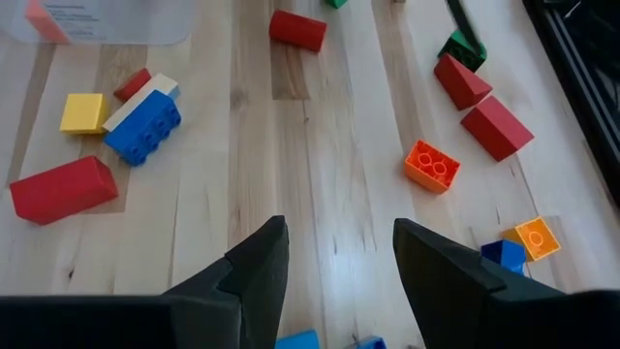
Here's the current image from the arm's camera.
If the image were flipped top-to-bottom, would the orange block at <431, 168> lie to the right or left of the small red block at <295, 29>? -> Right
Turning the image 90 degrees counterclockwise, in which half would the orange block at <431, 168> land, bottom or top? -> Top
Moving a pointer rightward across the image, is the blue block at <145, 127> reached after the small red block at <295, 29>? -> No
